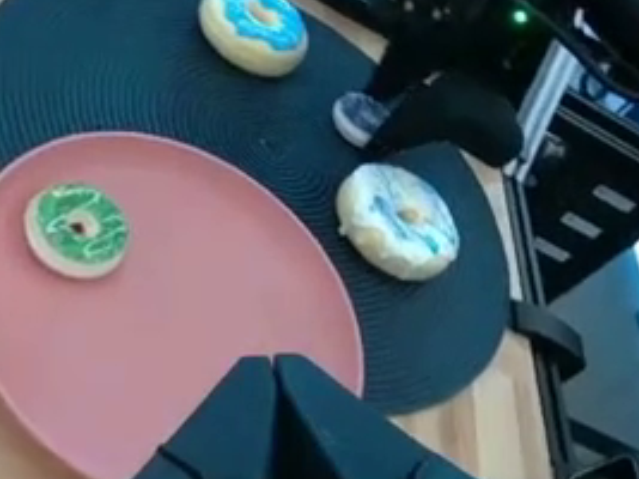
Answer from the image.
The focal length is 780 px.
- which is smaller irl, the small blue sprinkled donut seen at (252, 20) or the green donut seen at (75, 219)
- The green donut
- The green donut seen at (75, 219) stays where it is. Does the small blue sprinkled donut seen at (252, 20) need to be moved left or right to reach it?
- Left
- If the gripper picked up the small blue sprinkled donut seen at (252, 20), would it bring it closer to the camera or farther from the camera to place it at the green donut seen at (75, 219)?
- Closer
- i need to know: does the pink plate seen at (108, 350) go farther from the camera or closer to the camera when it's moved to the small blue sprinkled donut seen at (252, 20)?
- Farther
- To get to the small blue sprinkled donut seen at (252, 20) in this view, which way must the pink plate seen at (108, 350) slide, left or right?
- Right
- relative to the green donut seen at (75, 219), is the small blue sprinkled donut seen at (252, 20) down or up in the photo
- Up
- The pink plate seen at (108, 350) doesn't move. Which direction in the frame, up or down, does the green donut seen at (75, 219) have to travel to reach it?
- Down
